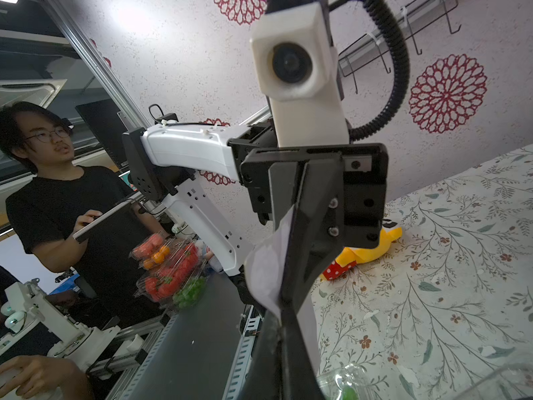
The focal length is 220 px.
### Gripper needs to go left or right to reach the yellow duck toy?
right

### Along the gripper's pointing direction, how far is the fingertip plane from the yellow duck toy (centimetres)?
30.9

